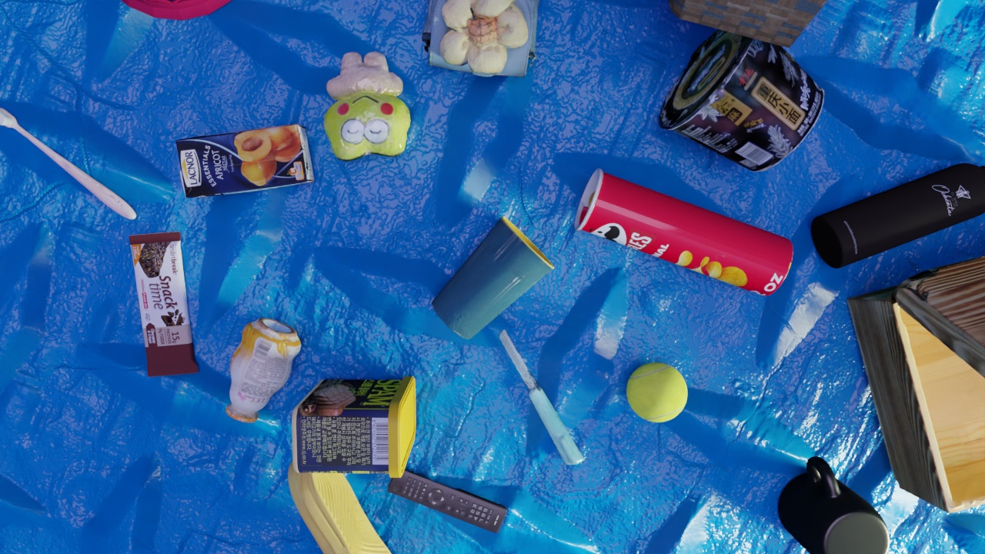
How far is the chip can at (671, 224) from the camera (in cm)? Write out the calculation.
Edge pixels: (582, 196), (788, 273)
True span across the view: about 23.6 cm
Span in the image = sqrt((788 - 582)^2 + (273 - 196)^2) = 220 px
Focal length: about 710 px
Depth = focal length * true span / span in the image = 710 * 23.6 / 220 = 76.2 cm
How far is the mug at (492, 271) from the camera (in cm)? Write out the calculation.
Edge pixels: (445, 323), (529, 239)
True span across the view: about 12.7 cm
Span in the image = sqrt((529 - 445)^2 + (323 - 239)^2) = 119 px
Depth = focal length * true span / span in the image = 710 * 12.7 / 119 = 75.8 cm
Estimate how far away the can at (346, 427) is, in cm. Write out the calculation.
Edge pixels: (292, 426), (416, 426)
True span across the view: about 12.9 cm
Span in the image = 416 - 292 = 124 px
Depth = focal length * true span / span in the image = 710 * 12.9 / 124 = 73.9 cm
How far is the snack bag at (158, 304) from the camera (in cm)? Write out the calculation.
Edge pixels: (154, 233), (172, 375)
True span across the view: about 15.7 cm
Span in the image = sqrt((172 - 154)^2 + (375 - 233)^2) = 143 px
Depth = focal length * true span / span in the image = 710 * 15.7 / 143 = 78.0 cm
